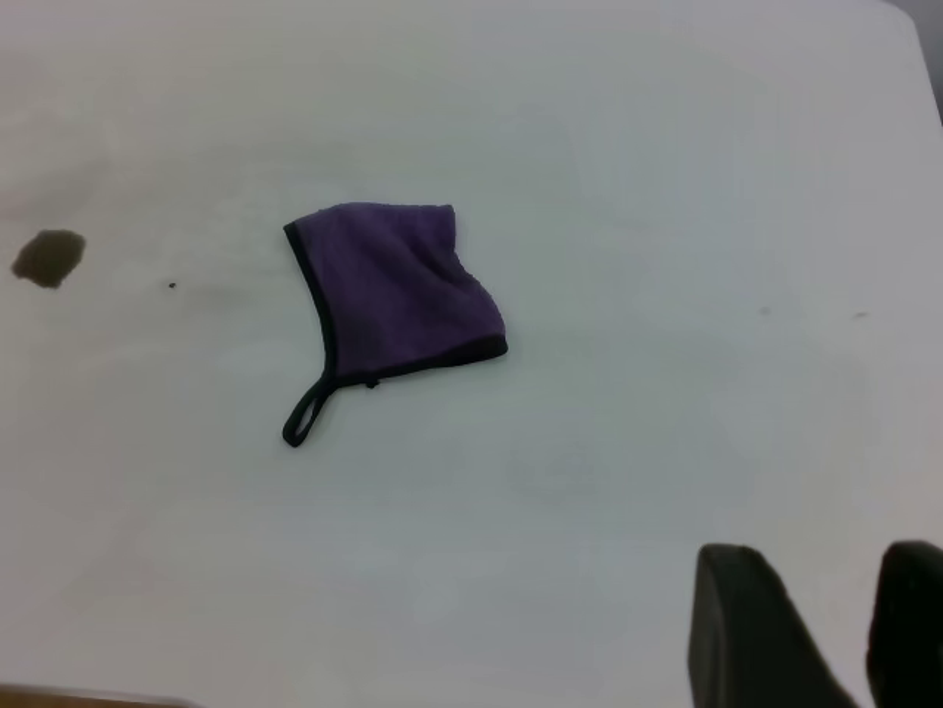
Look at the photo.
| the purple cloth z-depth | 55.8 centimeters |
